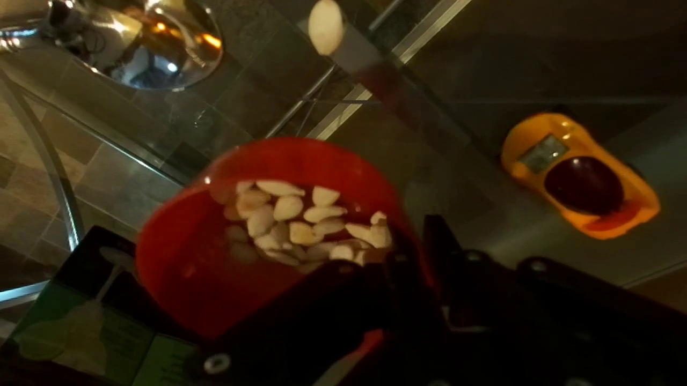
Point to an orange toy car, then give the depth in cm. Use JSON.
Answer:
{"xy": [580, 173], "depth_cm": 15.4}

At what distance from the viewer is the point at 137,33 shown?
123 millimetres

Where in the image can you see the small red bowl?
(182, 257)

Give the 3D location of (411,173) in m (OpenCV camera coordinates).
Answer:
(0.032, -0.010, 0.189)

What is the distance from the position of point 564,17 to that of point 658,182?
3.79 inches

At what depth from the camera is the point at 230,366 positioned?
0.272 ft

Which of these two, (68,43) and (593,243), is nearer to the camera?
(68,43)

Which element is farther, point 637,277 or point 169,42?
point 637,277

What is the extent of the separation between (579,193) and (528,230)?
52mm

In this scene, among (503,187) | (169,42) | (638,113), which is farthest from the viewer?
(503,187)

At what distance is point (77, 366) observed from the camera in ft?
0.572

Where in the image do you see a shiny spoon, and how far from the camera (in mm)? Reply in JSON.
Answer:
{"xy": [151, 49], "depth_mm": 126}

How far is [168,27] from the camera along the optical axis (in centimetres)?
12.2

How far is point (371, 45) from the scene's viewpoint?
147mm

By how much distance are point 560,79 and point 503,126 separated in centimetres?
2.7

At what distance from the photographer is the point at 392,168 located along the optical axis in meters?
0.189

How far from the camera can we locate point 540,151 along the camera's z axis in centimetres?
15.1

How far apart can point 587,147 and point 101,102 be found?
7.84 inches

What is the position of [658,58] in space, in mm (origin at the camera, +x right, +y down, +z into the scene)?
(113, -49, 143)

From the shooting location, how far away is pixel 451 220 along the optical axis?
208 mm
